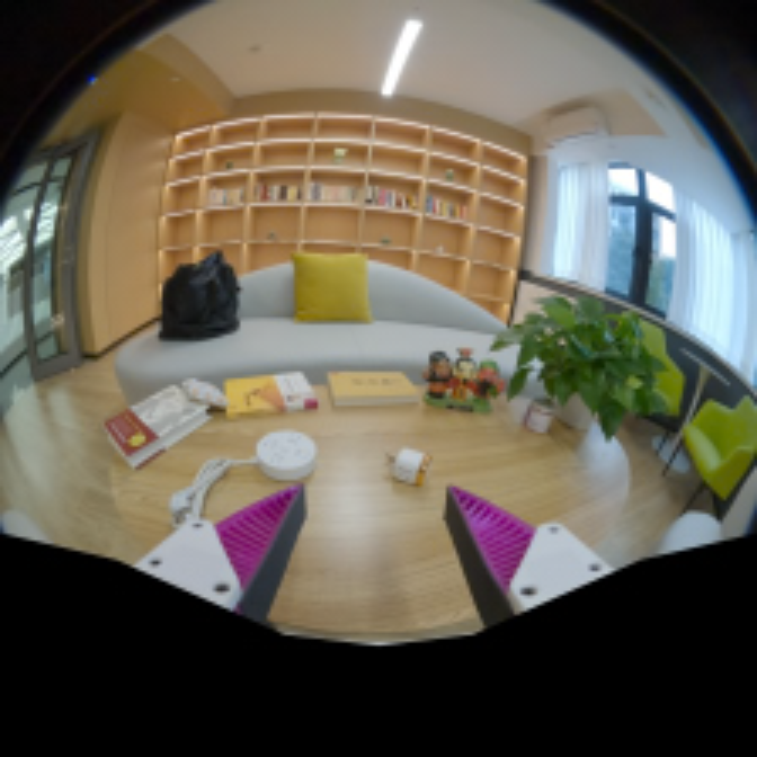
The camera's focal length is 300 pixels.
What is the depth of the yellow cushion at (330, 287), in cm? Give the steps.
Actual size: about 35.7 cm
Edge pixels: (295, 287), (366, 287)
Size in pixels = 366 - 295 = 71 px
Distance from the camera = focal length * actual size / size in pixels = 300 * 35.7 / 71 = 150.8 cm
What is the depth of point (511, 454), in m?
0.542
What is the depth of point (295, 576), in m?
0.277
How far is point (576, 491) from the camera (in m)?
0.436
